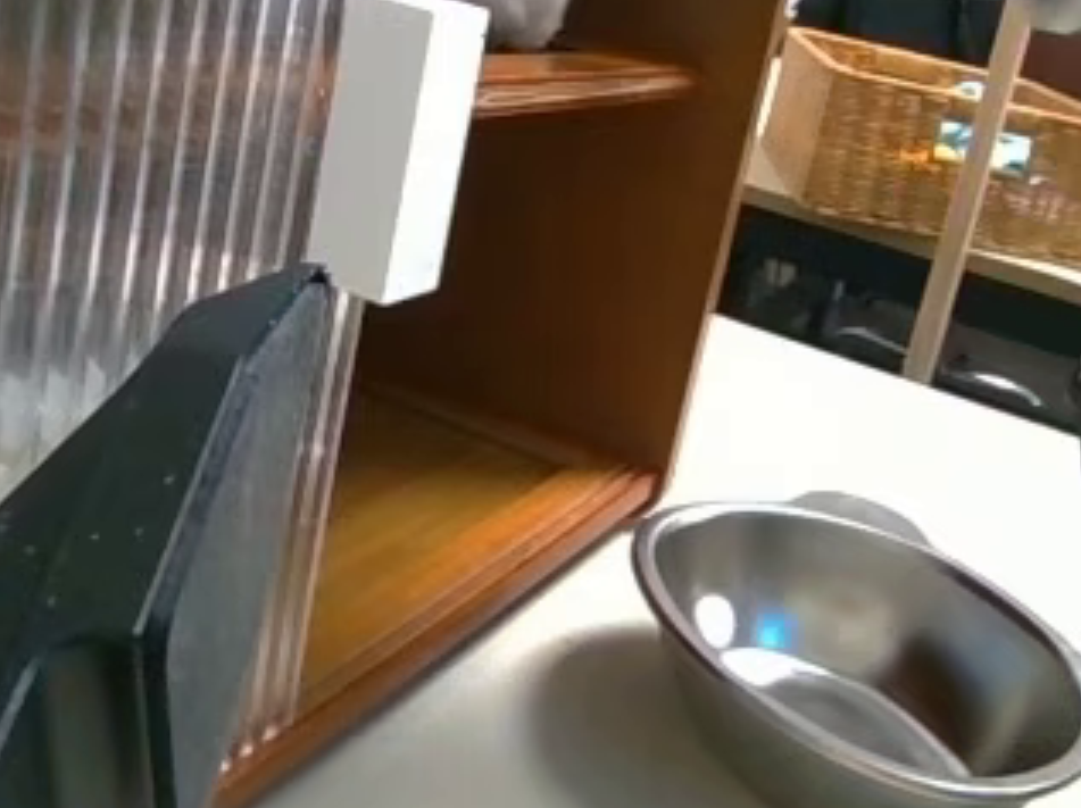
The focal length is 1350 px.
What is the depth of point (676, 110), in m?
0.485
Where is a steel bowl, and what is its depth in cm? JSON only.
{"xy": [867, 680], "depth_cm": 44.1}
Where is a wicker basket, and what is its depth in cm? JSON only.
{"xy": [861, 144], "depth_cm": 113.3}
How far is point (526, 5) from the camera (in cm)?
41.2
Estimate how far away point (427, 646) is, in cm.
38.5
